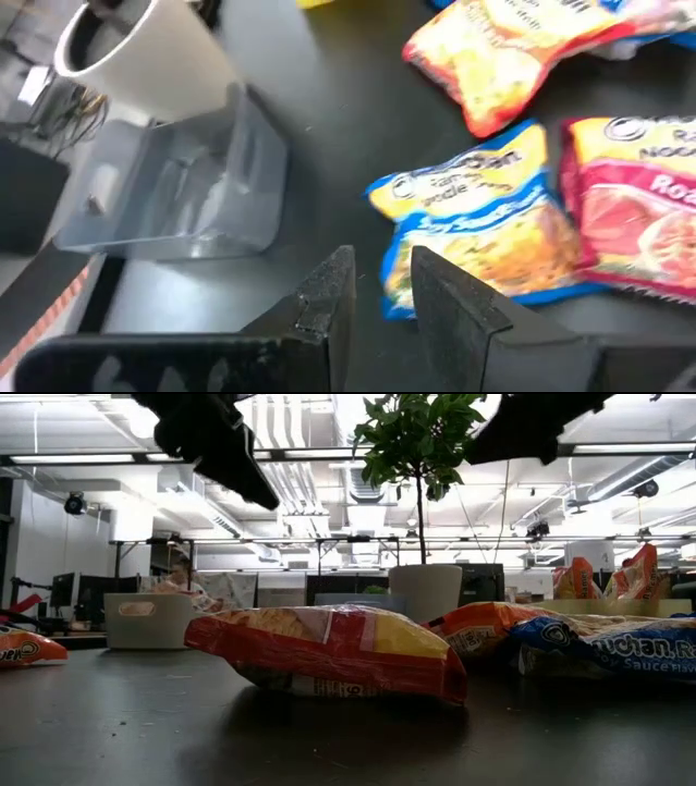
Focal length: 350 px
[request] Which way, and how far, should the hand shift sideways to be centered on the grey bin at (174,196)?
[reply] Probably 0.212 m to the left.
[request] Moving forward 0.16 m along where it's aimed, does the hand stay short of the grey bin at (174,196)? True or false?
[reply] True
